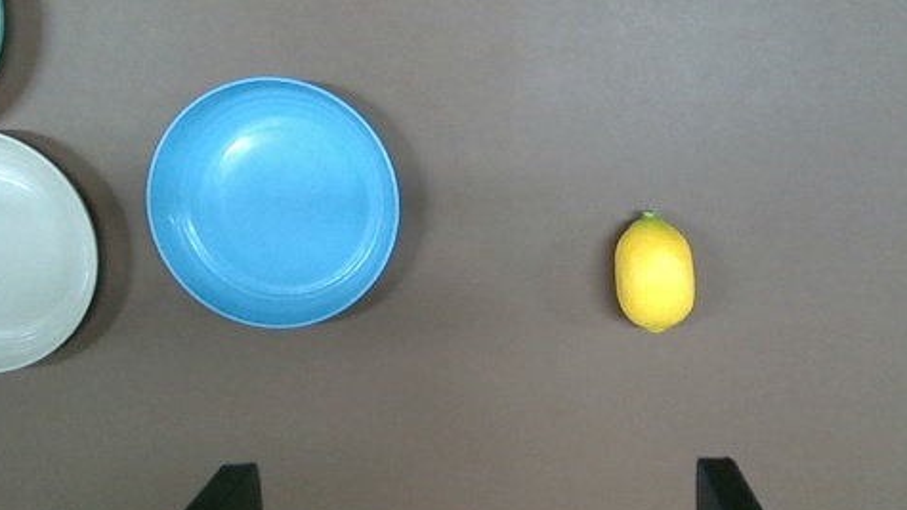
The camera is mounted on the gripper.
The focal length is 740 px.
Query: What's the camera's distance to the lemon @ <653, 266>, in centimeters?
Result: 54.0 cm.
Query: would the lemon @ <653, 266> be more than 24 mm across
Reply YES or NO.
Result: YES.
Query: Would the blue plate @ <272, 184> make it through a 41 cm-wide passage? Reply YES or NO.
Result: YES.
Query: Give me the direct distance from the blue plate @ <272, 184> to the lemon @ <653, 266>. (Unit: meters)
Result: 0.305 m.
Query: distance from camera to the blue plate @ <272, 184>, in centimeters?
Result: 58.7 cm.
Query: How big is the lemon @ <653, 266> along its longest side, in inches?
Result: 3.4 in.
